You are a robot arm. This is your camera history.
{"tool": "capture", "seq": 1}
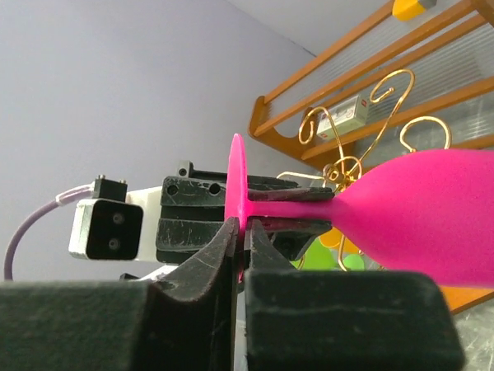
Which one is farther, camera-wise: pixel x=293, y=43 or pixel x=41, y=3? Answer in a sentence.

Between pixel x=293, y=43 and pixel x=41, y=3, the one lying at greater depth is pixel x=293, y=43.

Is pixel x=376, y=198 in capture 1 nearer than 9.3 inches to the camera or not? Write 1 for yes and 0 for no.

1

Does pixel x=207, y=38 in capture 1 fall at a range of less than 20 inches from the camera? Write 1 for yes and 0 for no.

0

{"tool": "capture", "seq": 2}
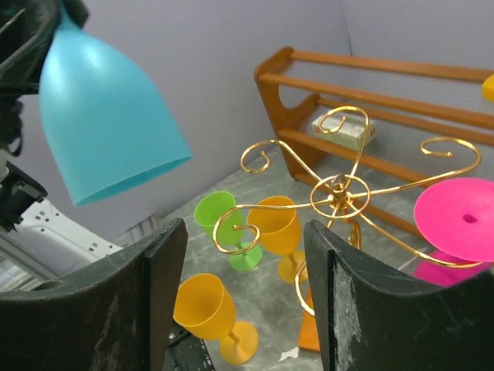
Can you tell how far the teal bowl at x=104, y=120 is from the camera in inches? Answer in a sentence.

The teal bowl at x=104, y=120 has a depth from the camera of 7.5 inches.

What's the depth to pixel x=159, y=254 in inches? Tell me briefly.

Along the camera's viewing axis, pixel x=159, y=254 is 4.2 inches out.

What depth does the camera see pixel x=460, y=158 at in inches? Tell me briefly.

Pixel x=460, y=158 is at a depth of 20.5 inches.

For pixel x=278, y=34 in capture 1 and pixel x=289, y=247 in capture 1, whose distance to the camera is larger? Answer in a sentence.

When pixel x=278, y=34 in capture 1 and pixel x=289, y=247 in capture 1 are compared by camera distance, the farther is pixel x=278, y=34 in capture 1.

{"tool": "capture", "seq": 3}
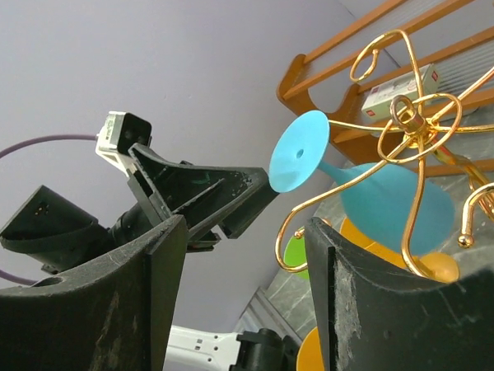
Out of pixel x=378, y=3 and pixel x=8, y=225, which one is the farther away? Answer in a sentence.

Between pixel x=378, y=3 and pixel x=8, y=225, the more distant from the lens is pixel x=378, y=3.

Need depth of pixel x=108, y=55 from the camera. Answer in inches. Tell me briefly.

Looking through the camera, pixel x=108, y=55 is about 26.0 inches away.

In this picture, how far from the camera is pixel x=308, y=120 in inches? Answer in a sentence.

From the viewpoint of this photo, pixel x=308, y=120 is 10.6 inches away.

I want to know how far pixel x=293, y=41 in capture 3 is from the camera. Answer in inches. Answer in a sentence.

The distance between the lens and pixel x=293, y=41 in capture 3 is 30.8 inches.

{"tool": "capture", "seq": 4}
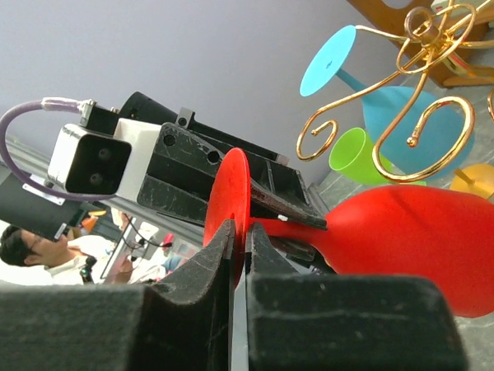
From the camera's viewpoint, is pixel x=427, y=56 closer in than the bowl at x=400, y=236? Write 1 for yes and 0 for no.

0

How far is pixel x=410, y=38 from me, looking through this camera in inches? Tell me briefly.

The distance between the lens and pixel x=410, y=38 is 8.5 inches.

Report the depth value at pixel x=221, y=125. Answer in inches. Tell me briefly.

The range from the camera to pixel x=221, y=125 is 32.0 inches.

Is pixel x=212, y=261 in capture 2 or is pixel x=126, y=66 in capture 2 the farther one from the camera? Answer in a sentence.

When pixel x=212, y=261 in capture 2 and pixel x=126, y=66 in capture 2 are compared by camera distance, the farther is pixel x=212, y=261 in capture 2.

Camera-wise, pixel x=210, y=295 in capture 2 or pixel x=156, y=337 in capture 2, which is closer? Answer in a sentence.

Comparing how far pixel x=210, y=295 in capture 2 and pixel x=156, y=337 in capture 2 are from the camera, the nearer is pixel x=156, y=337 in capture 2.

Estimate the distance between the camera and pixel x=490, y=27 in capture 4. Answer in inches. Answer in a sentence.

Looking through the camera, pixel x=490, y=27 in capture 4 is about 24.1 inches away.

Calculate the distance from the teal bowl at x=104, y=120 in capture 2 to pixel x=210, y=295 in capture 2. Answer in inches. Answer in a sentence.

Going straight from the teal bowl at x=104, y=120 in capture 2 to pixel x=210, y=295 in capture 2 covers 15.3 inches.

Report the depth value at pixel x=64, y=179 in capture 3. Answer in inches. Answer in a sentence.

Seen from the camera, pixel x=64, y=179 in capture 3 lies at a depth of 26.1 inches.

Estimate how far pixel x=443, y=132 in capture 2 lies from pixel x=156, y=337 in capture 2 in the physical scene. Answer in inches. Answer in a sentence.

A straight line from pixel x=156, y=337 in capture 2 to pixel x=443, y=132 in capture 2 would be 23.2 inches long.

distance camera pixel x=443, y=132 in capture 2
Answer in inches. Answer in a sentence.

Seen from the camera, pixel x=443, y=132 in capture 2 lies at a depth of 21.4 inches.

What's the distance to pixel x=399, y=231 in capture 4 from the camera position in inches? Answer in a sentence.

In camera coordinates, pixel x=399, y=231 in capture 4 has a depth of 6.4 inches.

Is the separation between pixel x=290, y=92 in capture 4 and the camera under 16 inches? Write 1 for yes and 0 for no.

0

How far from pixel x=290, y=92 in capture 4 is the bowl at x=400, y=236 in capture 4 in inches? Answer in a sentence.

Measured in 3D, the distance from the bowl at x=400, y=236 in capture 4 to pixel x=290, y=92 in capture 4 is 26.8 inches.

